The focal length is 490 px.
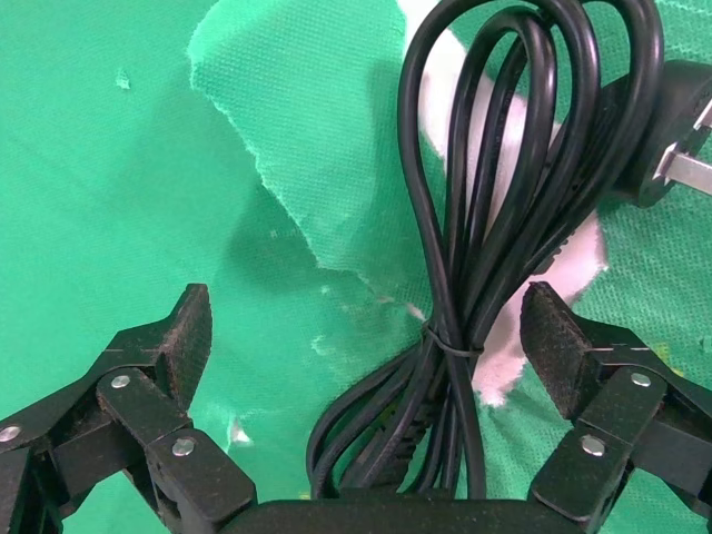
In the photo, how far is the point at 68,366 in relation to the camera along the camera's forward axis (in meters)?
0.25

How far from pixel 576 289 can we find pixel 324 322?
9.2 centimetres

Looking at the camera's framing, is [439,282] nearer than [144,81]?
Yes

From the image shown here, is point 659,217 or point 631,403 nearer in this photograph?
point 631,403

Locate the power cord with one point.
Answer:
(488, 221)

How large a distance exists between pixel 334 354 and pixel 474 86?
112mm

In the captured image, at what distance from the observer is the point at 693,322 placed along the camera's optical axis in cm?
14.8

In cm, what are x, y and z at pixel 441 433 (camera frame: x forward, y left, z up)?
(15.7, -2.7, -5.4)

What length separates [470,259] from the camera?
14.1 centimetres

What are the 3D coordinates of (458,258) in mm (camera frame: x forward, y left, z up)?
(143, -30, 2)

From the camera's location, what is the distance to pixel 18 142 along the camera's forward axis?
22.9 cm

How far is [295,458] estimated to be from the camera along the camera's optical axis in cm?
21.2

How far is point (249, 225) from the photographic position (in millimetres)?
200

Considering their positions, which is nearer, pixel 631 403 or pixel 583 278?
pixel 631 403

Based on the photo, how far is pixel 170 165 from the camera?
20.5 centimetres

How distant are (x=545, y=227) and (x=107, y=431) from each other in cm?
11.4

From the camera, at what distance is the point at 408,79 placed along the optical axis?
5.31 inches
